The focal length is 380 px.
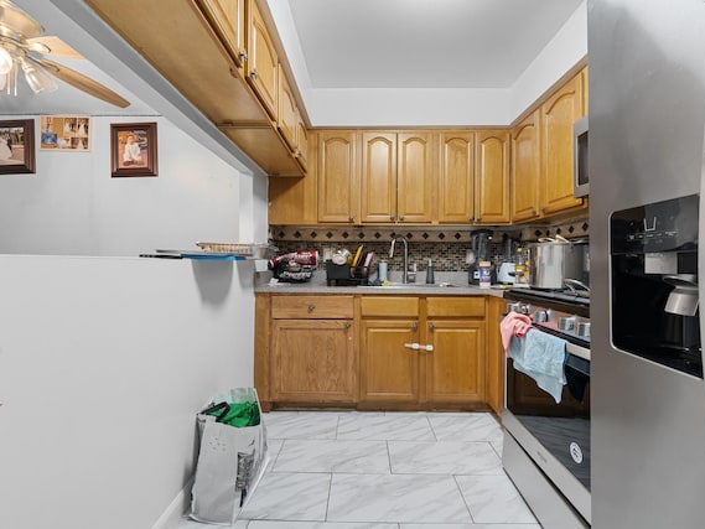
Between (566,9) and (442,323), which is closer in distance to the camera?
(566,9)

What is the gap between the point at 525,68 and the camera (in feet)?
8.91

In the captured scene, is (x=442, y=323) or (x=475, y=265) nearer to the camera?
(x=442, y=323)

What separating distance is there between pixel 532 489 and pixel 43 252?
3564mm

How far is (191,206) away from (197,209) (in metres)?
0.05

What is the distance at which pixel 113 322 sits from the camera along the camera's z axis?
1.16 meters

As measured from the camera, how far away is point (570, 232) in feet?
9.09

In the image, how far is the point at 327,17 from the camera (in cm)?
222

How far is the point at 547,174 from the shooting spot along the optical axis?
97.6 inches

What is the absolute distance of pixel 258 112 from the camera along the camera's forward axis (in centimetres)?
177

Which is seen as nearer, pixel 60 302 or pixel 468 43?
pixel 60 302

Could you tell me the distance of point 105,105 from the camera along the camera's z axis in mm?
2815

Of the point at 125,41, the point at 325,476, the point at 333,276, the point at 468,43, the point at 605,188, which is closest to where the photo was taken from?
the point at 605,188

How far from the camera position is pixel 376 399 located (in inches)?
107

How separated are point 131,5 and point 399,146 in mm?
2244

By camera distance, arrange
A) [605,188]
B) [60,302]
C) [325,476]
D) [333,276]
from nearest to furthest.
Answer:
1. [605,188]
2. [60,302]
3. [325,476]
4. [333,276]

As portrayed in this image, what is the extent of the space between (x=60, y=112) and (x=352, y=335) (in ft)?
9.07

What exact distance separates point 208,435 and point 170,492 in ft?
0.76

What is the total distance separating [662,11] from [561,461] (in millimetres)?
1328

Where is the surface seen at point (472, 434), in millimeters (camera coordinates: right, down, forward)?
(744, 1048, 2368)

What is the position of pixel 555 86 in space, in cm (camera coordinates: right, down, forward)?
(124, -109, 233)

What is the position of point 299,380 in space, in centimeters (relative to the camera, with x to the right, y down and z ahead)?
(-37, 82, 272)

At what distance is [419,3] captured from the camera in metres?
2.09
